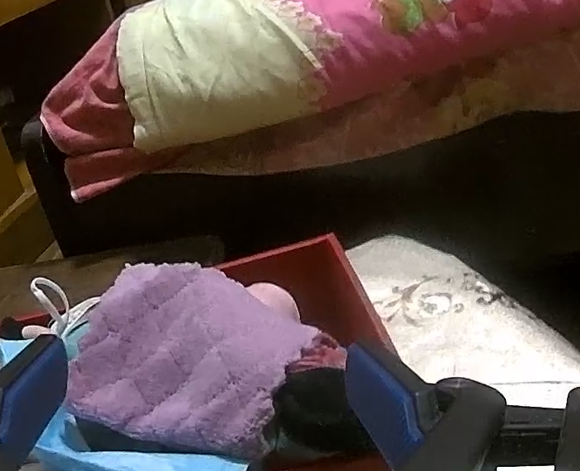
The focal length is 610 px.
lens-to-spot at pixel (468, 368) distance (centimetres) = 38.0
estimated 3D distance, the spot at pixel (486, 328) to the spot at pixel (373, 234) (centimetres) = 21.3
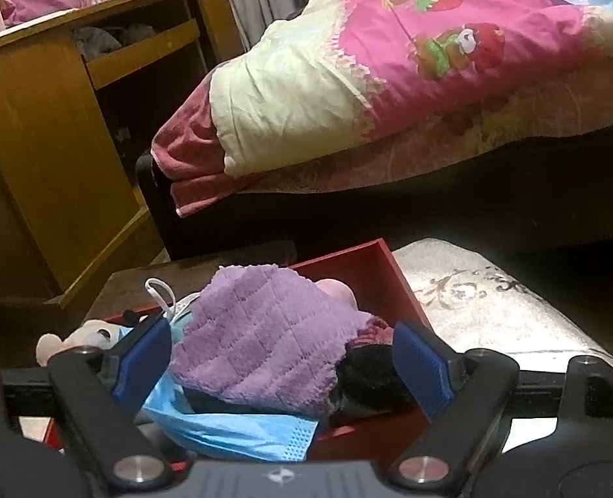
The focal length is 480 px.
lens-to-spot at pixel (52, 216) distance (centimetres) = 86.4
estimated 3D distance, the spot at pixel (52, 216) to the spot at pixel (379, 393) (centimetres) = 83.0
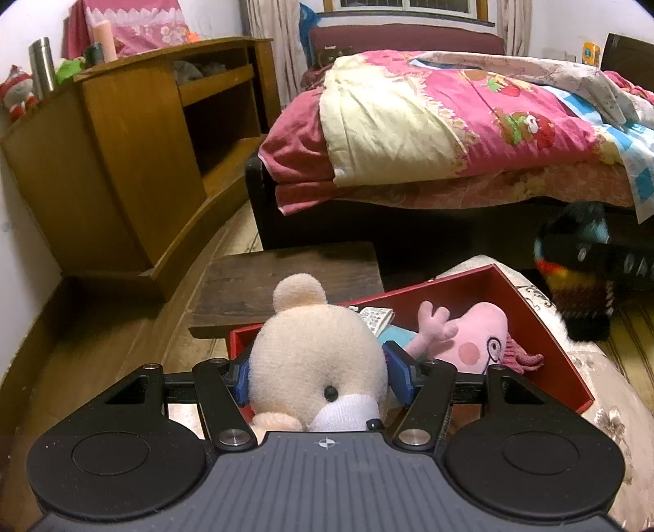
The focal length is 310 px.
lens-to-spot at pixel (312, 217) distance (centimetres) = 46.0
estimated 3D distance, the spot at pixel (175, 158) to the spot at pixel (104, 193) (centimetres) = 25.6
